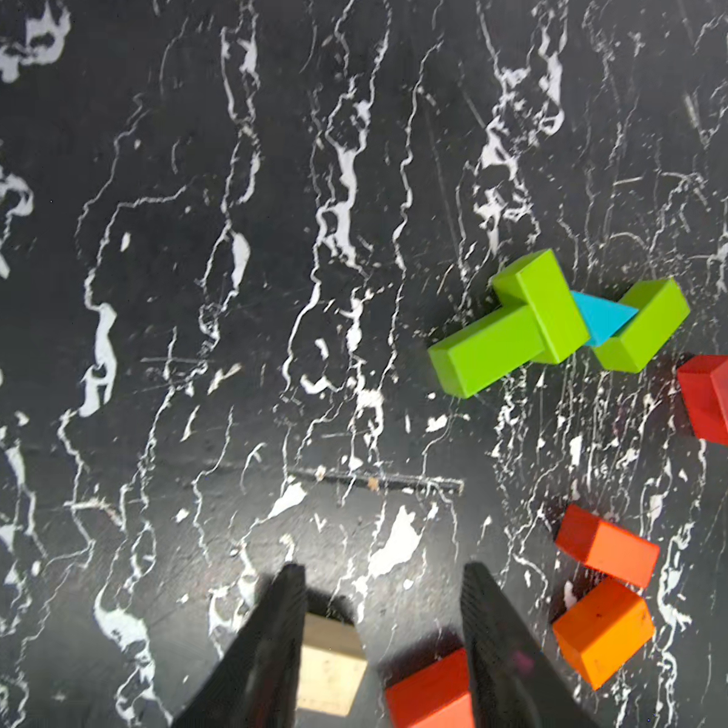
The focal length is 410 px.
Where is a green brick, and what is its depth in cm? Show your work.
Position in the image: (530, 284)
Edges: (518, 259), (565, 358)
Size in the image = sqrt((565 - 518)^2 + (358 - 259)^2) = 110 px
Actual size: about 6.3 cm
Depth = focal length * actual size / size in the image = 410 * 6.3 / 110 = 23.5 cm
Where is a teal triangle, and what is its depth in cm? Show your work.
Position in the image: (603, 314)
Edges: (593, 346), (605, 299)
Size in the image = sqrt((605 - 593)^2 + (346 - 299)^2) = 49 px
Actual size: about 2.9 cm
Depth = focal length * actual size / size in the image = 410 * 2.9 / 49 = 24.3 cm
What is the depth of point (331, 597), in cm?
24.0
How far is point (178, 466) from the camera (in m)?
0.21
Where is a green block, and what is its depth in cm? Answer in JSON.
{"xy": [627, 352], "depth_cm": 26.3}
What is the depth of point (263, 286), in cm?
22.2
